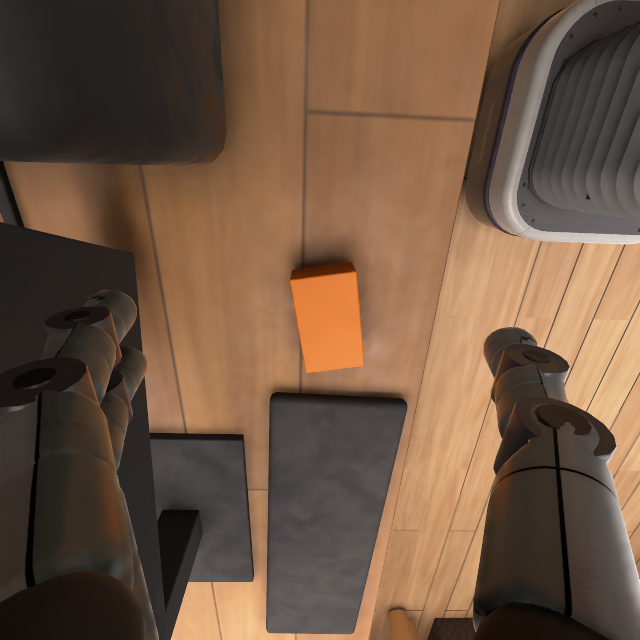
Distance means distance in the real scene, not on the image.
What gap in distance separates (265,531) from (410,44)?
0.595 meters

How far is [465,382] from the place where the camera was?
1.284 m

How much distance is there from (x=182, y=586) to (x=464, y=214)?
1.089 m

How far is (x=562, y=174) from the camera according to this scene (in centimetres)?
63.2

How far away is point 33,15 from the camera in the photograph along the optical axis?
0.080 m

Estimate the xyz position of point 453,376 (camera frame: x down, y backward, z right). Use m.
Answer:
(0.220, -1.271, 0.519)

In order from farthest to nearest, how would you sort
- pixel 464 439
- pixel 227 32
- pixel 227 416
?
pixel 464 439, pixel 227 416, pixel 227 32

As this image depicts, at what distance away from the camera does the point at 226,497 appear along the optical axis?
1.432ft

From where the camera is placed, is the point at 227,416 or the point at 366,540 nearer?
the point at 227,416

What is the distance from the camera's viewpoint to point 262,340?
1.154 ft

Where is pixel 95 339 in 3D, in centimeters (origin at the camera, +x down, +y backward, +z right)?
(0.5, -8.7, -6.0)

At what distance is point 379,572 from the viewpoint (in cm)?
53.7

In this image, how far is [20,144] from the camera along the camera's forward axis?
9.3cm

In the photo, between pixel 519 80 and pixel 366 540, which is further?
pixel 519 80

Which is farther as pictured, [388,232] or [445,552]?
[445,552]

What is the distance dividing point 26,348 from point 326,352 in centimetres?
22.0

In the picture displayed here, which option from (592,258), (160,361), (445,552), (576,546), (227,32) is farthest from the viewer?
(445,552)

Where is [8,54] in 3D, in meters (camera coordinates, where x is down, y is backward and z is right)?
(-0.064, -0.079, -0.075)

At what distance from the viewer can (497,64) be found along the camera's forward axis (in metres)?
0.815

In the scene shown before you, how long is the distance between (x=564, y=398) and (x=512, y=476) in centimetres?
4.1

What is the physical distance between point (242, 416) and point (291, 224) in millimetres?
235

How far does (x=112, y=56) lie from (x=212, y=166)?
0.596 feet

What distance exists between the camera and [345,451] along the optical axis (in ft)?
1.305
